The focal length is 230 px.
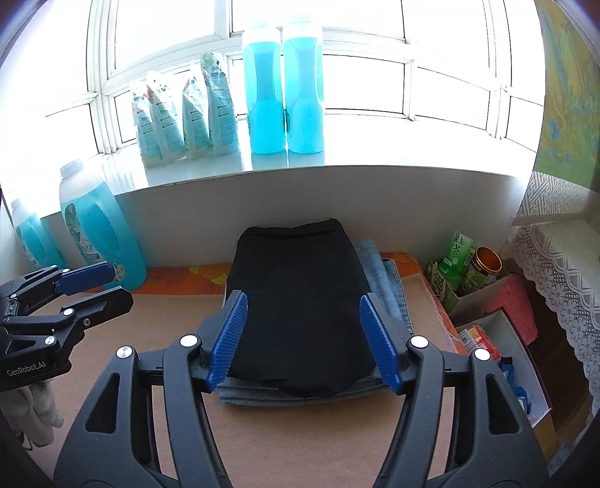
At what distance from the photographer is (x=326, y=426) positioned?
0.669 feet

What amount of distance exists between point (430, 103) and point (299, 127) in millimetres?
1063

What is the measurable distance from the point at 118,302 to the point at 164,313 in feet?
0.836

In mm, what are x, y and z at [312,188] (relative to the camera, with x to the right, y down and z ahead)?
(19, -81, 366)

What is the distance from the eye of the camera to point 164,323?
320 mm

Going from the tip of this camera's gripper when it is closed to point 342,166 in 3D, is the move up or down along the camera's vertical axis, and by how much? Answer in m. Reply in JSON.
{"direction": "up", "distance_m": 0.150}

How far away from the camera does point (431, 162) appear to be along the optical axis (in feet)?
1.229

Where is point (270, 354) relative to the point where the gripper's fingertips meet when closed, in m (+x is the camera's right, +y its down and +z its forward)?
(-0.034, 0.088, 0.096)

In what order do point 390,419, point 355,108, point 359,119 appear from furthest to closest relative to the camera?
point 355,108 → point 359,119 → point 390,419

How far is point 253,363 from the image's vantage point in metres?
0.217

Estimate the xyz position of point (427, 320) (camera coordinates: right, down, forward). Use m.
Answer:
(0.204, 0.132, 0.315)

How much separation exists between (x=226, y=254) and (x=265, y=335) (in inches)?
8.98

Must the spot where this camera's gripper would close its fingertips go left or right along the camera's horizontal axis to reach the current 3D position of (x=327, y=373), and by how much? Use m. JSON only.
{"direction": "right", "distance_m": 0.027}

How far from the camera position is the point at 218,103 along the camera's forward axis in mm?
380

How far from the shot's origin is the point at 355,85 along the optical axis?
0.925m

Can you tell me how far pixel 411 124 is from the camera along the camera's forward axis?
2.716 ft

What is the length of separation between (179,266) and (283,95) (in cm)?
39.4

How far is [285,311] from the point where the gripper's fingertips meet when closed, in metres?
0.150

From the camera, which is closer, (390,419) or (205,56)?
(390,419)

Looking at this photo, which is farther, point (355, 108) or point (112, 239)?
point (355, 108)

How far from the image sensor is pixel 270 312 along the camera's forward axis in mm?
267

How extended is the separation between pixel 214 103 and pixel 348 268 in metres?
0.390

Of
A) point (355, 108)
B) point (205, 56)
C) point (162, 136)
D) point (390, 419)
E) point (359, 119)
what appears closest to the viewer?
point (390, 419)

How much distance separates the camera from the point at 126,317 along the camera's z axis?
319 mm

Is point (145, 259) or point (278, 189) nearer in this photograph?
point (278, 189)

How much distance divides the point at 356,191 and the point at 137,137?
0.495 m

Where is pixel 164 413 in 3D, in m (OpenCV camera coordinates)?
(-0.178, 0.228, 0.197)
